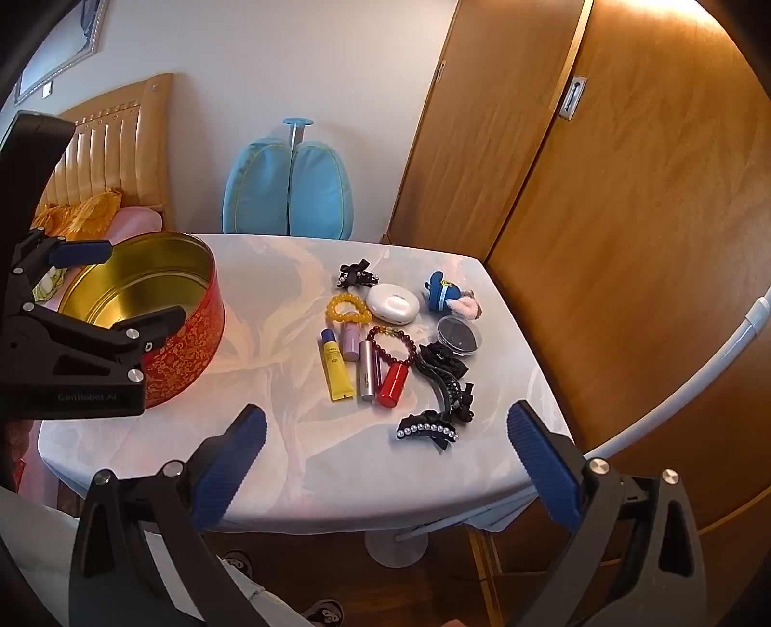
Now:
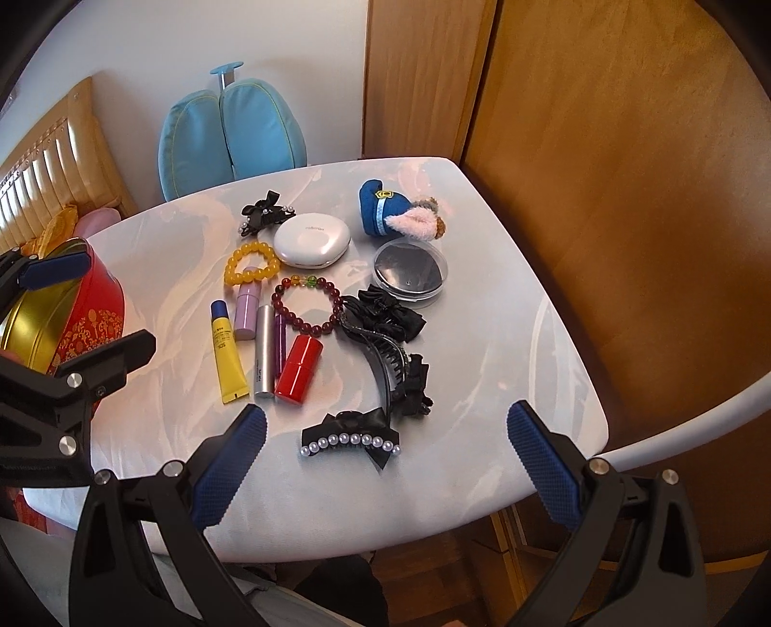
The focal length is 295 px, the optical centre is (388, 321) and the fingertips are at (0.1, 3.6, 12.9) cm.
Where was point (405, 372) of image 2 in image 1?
[460, 393]
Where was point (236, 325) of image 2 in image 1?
[345, 349]
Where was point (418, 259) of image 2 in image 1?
[463, 330]
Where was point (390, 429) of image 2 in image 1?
[452, 424]
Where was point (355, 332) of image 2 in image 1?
[427, 368]
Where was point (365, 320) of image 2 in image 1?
[434, 362]
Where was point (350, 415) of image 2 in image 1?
[431, 413]
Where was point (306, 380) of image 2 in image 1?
[399, 391]
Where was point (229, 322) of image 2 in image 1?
[338, 346]
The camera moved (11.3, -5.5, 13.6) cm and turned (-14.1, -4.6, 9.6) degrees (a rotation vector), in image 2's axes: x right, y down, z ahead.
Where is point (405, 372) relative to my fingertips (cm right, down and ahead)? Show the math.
In image 1: (460, 393)
Lens distortion: small
Without the rotation = (460, 393) rotated by (14.1, 4.6, -9.6) degrees = (489, 305)
Shift in x = 489 - 405 = 84 px
Pixels from centre = 489 - 388 = 101 px
Depth = (focal length × move right - pixels from centre × move ahead) / shift = (295 × 11.3 - 101 × 13.6) / 84 = (3333.5 - 1373.6) / 84 = 1959.9 / 84 = 23.3 cm
Right of the camera = (x - centre x) × depth / focal length = (405 - 388) × 23.3 / 295 = 1.3 cm
Down from the camera = (y - centre y) × depth / focal length = (372 - 321) × 23.3 / 295 = 4.0 cm
Offset = (right, down, depth) - fingertips = (1.3, 4.0, 23.3) - (0.1, 3.6, 12.9) = (1.2, 0.4, 10.4) cm
Would the fingertips close on that exact spot? no
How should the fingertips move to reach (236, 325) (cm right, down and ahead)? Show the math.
In image 1: (345, 349)
Lens distortion: too large to triangulate
Depth by eye ≈ 24.2 cm
Right of the camera ≈ -13.8 cm
Down from the camera ≈ 0.4 cm
Offset = (right, down, depth) - fingertips = (-13.8, 0.4, 24.2) - (0.1, 3.6, 12.9) = (-13.9, -3.2, 11.3) cm
Would the fingertips close on that exact spot? no
